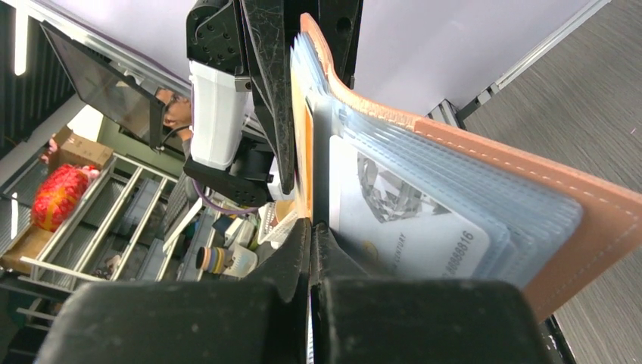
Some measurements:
(1) Pick the farther one: pixel (513, 189) or pixel (21, 64).
(A) pixel (21, 64) (B) pixel (513, 189)
Solution: A
(2) Pick the farther one: pixel (310, 41) or pixel (574, 340).
(A) pixel (574, 340) (B) pixel (310, 41)
Solution: A
(3) Pick the farther one: pixel (64, 155) or pixel (288, 95).
(A) pixel (64, 155) (B) pixel (288, 95)
Solution: A
(4) Any idea how far pixel (513, 189) is from pixel (64, 155)?
(A) 4.475 m (B) 2.176 m
Solution: A
(5) Depth to pixel (352, 228), please.
(A) 0.120 m (B) 0.234 m
Solution: A
(6) I'm wondering how far pixel (574, 340) is from pixel (288, 95).
(A) 0.689 m (B) 0.227 m (C) 1.201 m (D) 0.395 m
Solution: D
